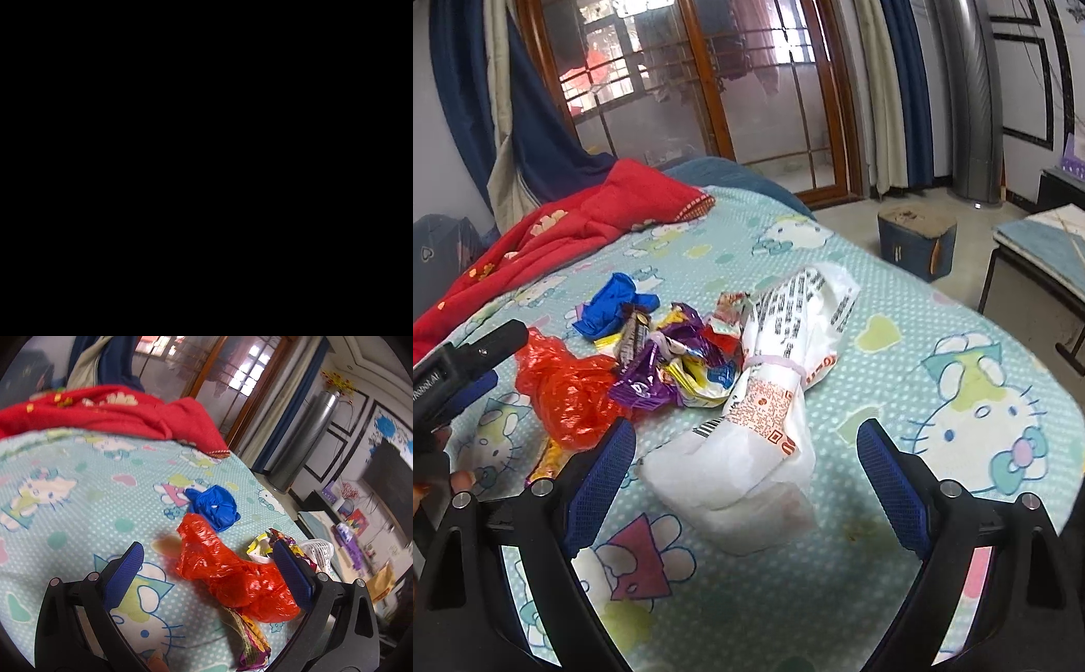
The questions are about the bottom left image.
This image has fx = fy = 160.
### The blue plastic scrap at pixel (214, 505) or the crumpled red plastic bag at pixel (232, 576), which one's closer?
The crumpled red plastic bag.

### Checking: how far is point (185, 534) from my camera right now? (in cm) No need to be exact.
Approx. 13 centimetres.

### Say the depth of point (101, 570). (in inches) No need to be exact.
Approx. 4 inches.

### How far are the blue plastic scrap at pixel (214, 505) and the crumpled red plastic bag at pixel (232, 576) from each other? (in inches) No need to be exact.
Approx. 4 inches.

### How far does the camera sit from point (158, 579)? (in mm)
Approx. 127 millimetres.

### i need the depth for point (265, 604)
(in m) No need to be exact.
Approx. 0.11 metres.

